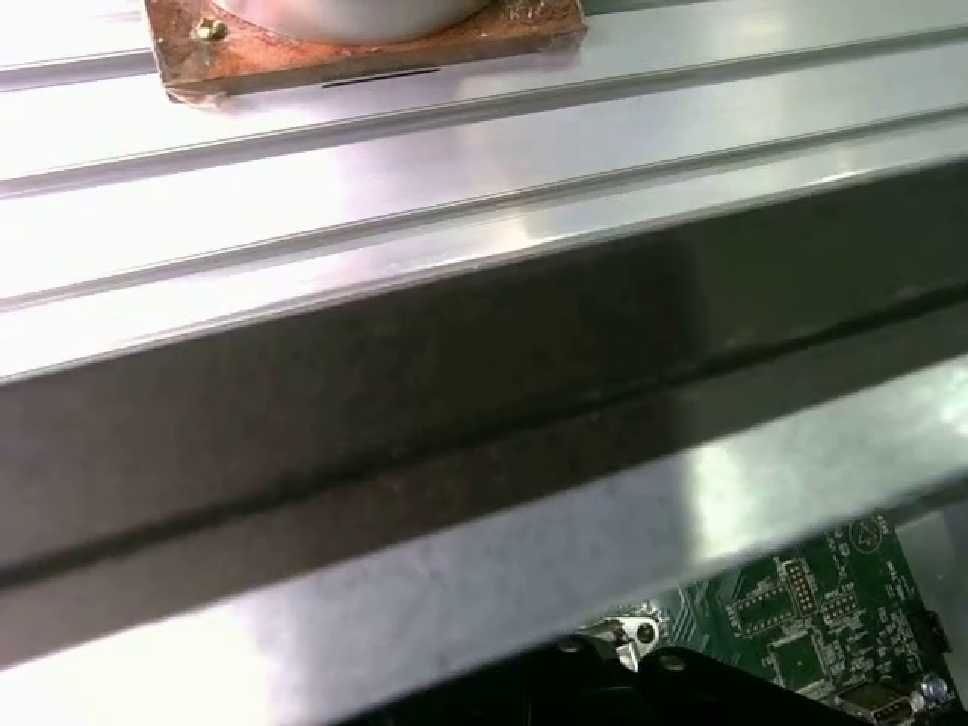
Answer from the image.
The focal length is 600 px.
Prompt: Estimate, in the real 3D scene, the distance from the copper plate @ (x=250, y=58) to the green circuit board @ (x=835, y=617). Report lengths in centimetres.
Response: 26.9 cm

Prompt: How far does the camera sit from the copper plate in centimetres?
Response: 20.5 cm

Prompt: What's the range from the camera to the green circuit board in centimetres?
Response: 19.0 cm

